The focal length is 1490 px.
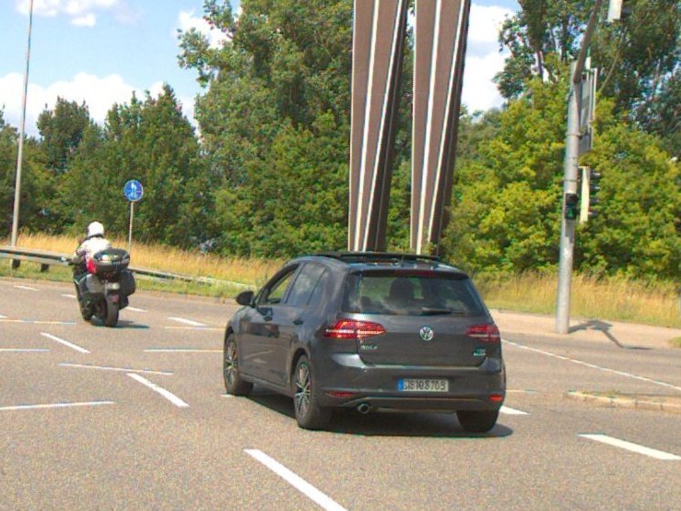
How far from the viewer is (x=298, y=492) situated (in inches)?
374

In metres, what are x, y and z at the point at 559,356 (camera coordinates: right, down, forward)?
(3.63, 1.60, 25.64)

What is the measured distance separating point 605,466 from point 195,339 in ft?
40.1

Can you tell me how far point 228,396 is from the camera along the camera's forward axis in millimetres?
15463

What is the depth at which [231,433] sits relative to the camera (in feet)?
40.3

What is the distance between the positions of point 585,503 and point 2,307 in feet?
65.3

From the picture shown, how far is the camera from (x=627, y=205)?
7529 cm

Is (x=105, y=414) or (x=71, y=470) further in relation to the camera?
(x=105, y=414)

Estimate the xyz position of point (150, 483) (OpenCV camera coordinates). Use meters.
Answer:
(-1.23, 1.42, 9.64)

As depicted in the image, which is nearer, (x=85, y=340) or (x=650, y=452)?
(x=650, y=452)

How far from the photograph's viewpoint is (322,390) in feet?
41.0

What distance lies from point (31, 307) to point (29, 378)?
12.5 m

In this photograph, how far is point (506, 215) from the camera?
3087 inches

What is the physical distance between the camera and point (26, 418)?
12.5 meters

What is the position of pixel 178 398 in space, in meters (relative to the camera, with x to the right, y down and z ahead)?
(-1.61, 1.35, 14.79)

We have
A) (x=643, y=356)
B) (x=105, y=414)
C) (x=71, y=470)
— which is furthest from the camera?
(x=643, y=356)

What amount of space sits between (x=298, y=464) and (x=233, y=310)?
20.3 metres

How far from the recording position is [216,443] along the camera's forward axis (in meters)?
11.7

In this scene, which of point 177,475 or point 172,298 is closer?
point 177,475

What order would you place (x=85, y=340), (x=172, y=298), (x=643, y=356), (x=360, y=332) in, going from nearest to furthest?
(x=360, y=332) < (x=85, y=340) < (x=643, y=356) < (x=172, y=298)

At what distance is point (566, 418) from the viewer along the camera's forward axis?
14.7 metres

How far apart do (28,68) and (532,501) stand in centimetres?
3443

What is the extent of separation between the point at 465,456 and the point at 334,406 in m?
1.22
